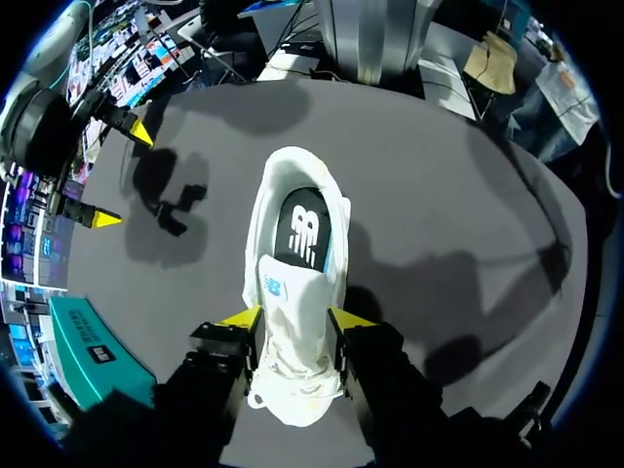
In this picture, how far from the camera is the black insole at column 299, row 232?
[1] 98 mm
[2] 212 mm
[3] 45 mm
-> 2
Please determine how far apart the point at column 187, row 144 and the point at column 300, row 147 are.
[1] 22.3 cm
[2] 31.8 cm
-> 1
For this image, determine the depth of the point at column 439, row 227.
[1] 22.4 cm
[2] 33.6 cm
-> 1
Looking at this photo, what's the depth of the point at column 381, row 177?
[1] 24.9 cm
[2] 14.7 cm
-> 1
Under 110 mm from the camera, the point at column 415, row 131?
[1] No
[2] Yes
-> 1
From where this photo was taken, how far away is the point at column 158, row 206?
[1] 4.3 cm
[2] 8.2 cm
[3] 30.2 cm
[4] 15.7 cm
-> 3
